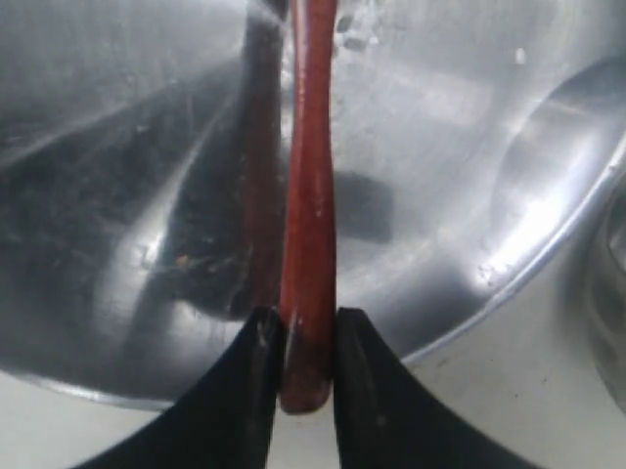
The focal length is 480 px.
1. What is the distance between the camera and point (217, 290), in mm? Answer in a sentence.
It's roughly 135 millimeters from the lens.
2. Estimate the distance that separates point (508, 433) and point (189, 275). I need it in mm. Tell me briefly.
156 millimeters or so.
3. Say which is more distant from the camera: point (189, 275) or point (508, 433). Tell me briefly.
Point (508, 433), I'd say.
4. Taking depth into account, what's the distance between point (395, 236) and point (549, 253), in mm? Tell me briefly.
Estimated: 47 millimeters.
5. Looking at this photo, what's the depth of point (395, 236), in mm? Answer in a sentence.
Point (395, 236) sits about 144 millimeters away.
